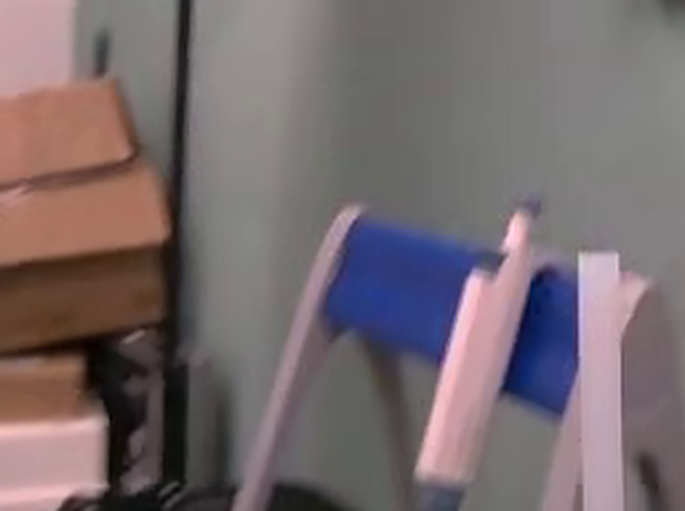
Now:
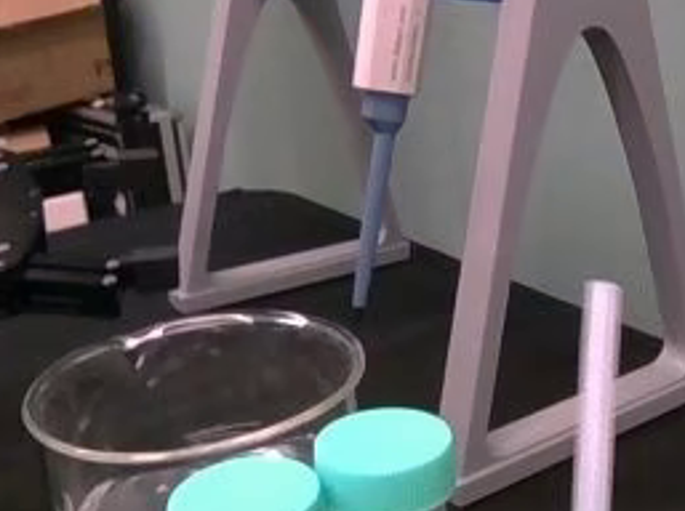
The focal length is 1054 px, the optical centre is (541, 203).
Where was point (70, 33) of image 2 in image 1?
[122, 266]
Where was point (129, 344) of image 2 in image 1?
out of view
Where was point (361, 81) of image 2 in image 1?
[424, 468]
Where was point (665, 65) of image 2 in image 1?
out of view
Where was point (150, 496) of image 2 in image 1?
out of view
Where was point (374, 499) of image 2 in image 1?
out of view
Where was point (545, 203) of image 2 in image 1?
out of view
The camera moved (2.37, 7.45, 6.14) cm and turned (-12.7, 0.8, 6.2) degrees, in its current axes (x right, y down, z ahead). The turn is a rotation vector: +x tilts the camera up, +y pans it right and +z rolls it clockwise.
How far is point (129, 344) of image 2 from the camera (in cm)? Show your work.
Same point in image 1: out of view, so can't triangulate
Estimated depth: about 33.2 cm
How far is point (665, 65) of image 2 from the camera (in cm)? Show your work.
Same point in image 1: out of view, so can't triangulate
Estimated depth: about 90.7 cm
